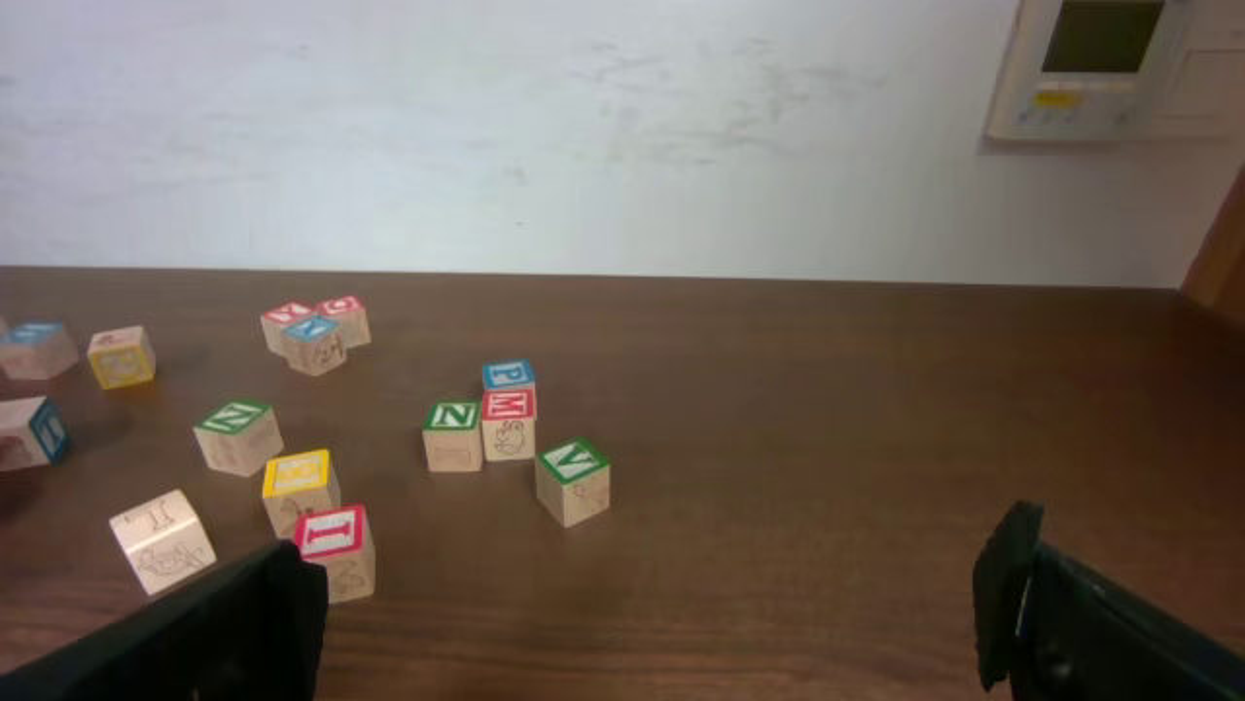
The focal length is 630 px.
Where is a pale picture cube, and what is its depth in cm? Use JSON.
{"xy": [236, 435], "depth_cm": 35.1}
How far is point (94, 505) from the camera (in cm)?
34.1
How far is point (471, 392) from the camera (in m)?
0.446
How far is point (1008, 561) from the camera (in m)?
0.086
